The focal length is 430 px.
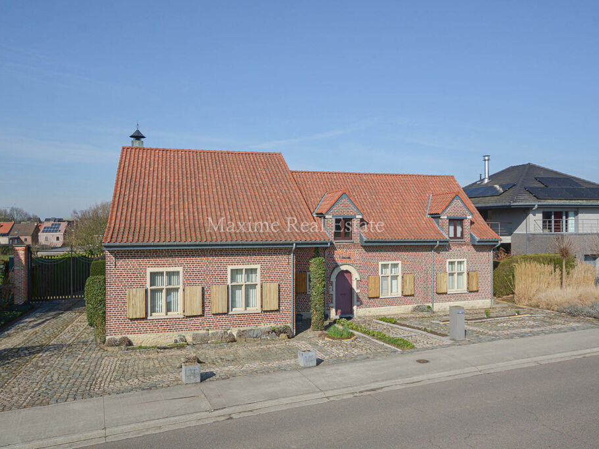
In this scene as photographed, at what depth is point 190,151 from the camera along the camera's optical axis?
19.0 m

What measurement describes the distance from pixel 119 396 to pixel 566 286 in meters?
21.8

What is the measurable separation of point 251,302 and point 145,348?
3.81m

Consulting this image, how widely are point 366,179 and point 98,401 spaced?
16.4m

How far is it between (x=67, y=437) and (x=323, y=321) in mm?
10025

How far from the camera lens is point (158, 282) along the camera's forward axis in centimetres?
1438

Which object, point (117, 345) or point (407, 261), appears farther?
point (407, 261)

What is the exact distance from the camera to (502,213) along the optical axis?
94.9ft

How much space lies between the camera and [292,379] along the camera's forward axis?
1073 centimetres

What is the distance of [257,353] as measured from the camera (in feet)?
44.0

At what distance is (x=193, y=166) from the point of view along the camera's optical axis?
18.1m

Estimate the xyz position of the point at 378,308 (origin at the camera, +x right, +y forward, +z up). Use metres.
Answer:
(3.54, 19.30, -3.76)

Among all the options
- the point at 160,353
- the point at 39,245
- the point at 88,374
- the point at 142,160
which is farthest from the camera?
the point at 39,245

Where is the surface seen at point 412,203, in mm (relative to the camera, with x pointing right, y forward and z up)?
(5677, 21761, 1079)

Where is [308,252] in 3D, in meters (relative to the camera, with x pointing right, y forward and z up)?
(0.35, 17.57, -1.14)

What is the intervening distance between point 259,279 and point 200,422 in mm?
7191

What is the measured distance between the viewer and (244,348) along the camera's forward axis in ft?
46.1

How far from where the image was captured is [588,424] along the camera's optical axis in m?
8.14

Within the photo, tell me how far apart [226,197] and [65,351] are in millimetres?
7553

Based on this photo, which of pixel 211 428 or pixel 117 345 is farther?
pixel 117 345

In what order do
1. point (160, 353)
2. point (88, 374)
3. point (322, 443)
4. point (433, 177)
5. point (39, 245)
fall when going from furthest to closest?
point (39, 245) → point (433, 177) → point (160, 353) → point (88, 374) → point (322, 443)

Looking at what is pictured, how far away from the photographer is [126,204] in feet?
50.3

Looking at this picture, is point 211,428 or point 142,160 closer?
point 211,428
